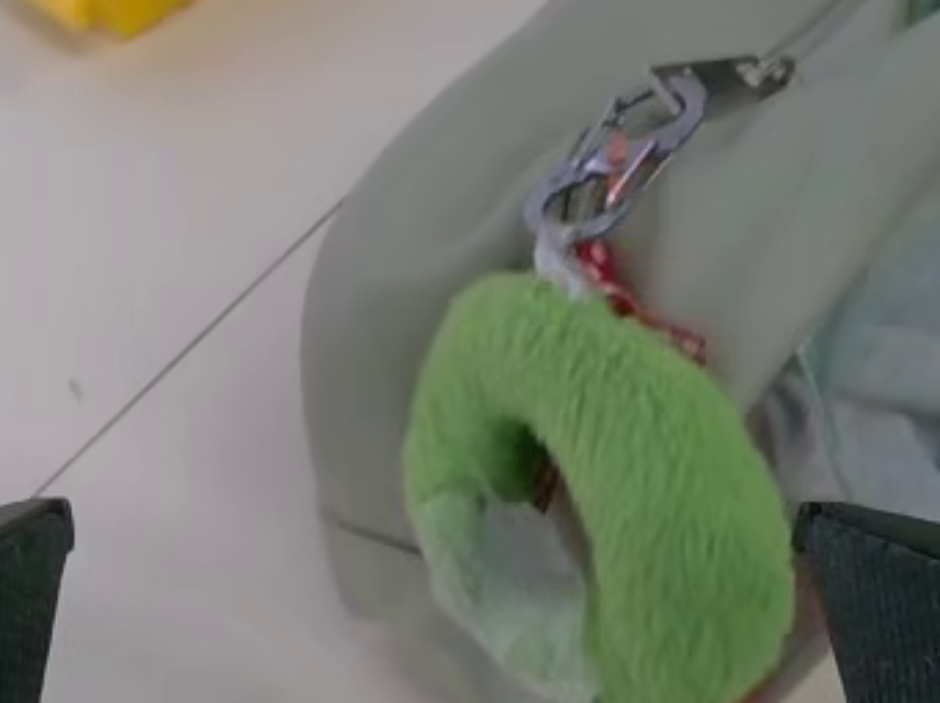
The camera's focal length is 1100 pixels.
Would you mind estimating how wide the small lime-green fuzzy plush keychain @ <649, 629> is?
6.7 centimeters

What's the z-distance of the small lime-green fuzzy plush keychain @ <649, 629> from the camera?
13.8 centimeters

